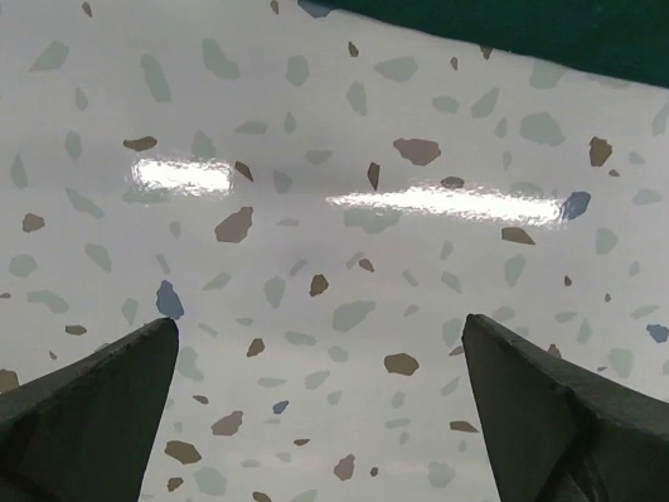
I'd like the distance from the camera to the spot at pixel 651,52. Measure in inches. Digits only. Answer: 7.7
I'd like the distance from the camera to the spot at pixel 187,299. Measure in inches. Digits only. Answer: 9.6
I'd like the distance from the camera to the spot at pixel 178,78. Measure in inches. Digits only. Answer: 7.9
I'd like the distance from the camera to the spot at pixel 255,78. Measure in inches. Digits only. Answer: 7.9
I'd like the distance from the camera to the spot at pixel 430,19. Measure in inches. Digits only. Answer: 7.5
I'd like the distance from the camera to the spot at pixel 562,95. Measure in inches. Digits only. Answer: 8.1
